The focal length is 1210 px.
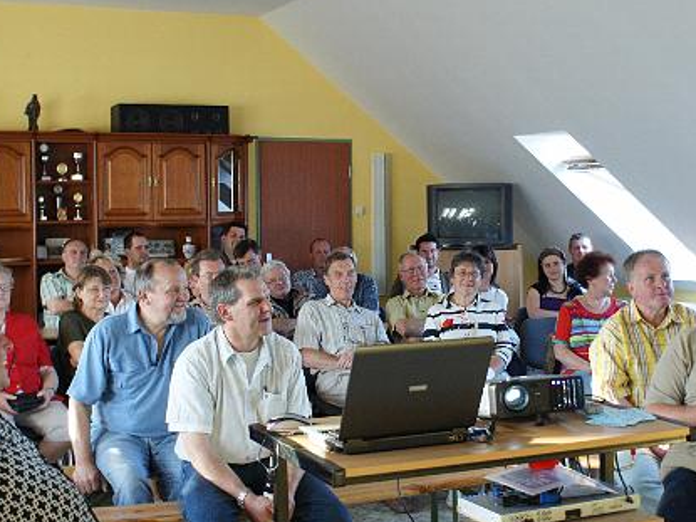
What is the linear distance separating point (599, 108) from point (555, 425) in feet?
16.1

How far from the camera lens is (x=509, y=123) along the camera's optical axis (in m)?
9.15

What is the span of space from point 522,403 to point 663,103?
443 cm

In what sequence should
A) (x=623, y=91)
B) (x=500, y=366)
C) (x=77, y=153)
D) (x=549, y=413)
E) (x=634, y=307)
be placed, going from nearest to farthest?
(x=549, y=413), (x=634, y=307), (x=500, y=366), (x=623, y=91), (x=77, y=153)

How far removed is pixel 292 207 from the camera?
426 inches

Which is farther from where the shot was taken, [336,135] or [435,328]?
[336,135]

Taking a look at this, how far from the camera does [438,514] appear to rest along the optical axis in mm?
5527

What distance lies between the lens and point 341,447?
3.08m

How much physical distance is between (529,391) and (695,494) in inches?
29.7

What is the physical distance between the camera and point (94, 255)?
25.4ft

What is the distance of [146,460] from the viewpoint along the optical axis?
14.6 feet

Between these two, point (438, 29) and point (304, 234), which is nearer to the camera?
point (438, 29)

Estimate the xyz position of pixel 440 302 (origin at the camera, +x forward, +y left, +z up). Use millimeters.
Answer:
(6203, -474, -216)

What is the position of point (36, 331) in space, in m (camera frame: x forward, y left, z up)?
(5.50, 1.40, -0.32)

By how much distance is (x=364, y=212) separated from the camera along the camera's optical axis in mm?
11052

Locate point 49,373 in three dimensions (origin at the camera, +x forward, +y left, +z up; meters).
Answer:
(5.43, 1.32, -0.50)

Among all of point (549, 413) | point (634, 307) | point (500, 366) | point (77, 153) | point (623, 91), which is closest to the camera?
point (549, 413)

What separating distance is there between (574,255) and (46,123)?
440cm

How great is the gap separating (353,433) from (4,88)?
24.9 feet

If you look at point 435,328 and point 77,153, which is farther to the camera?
point 77,153

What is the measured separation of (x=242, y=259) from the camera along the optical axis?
836cm

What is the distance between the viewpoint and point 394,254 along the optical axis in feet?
36.5

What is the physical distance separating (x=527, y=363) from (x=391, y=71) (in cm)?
373
